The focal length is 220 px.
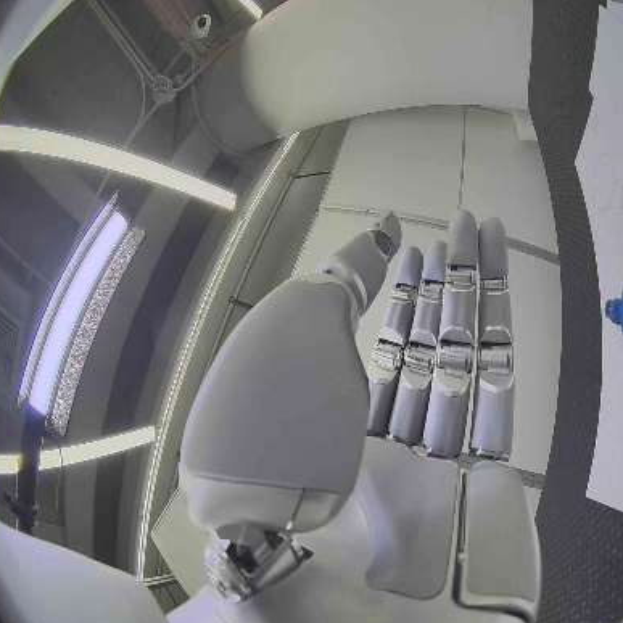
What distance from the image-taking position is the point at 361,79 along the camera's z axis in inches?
36.51

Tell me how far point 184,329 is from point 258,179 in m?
1.02

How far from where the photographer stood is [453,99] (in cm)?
79.3

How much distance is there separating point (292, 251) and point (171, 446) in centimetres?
135.6

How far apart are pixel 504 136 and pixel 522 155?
0.17 meters

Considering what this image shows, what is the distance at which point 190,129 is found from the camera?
1.36 metres

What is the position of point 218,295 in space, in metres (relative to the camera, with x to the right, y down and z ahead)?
(-0.652, -0.088, 1.460)

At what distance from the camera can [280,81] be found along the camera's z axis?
3.480ft

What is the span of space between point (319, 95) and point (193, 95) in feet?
3.12

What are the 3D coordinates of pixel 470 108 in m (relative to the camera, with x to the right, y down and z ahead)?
(1.094, -1.189, 1.021)

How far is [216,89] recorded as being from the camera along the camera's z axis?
45.57 inches

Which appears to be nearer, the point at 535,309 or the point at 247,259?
the point at 535,309

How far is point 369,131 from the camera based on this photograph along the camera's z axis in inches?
53.99

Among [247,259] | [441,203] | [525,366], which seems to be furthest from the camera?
[247,259]

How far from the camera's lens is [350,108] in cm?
113.6

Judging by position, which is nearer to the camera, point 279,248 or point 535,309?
point 535,309

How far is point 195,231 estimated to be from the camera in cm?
145.6

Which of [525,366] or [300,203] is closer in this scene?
[525,366]

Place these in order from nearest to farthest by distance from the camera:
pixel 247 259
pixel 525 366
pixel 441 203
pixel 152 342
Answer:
pixel 525 366
pixel 441 203
pixel 152 342
pixel 247 259

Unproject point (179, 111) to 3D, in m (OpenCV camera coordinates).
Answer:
(-1.067, -1.207, 1.273)

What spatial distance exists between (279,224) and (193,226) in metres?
0.65

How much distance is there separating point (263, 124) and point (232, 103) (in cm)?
26.7

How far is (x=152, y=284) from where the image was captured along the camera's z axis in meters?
1.26
